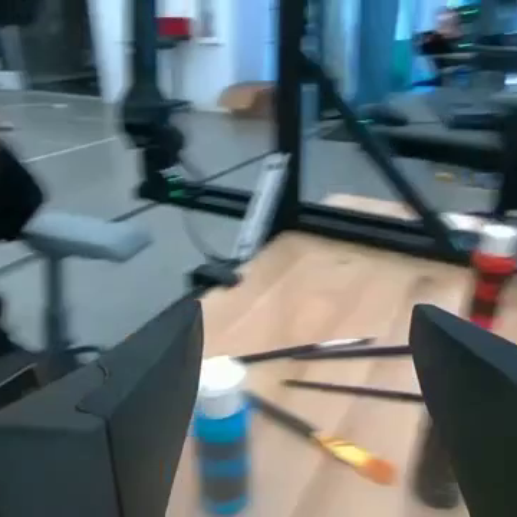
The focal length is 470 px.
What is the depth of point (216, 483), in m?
0.27
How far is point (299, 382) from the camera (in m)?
0.39
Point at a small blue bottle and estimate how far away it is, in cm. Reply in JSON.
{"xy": [221, 408], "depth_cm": 24.6}
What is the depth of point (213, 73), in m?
5.54
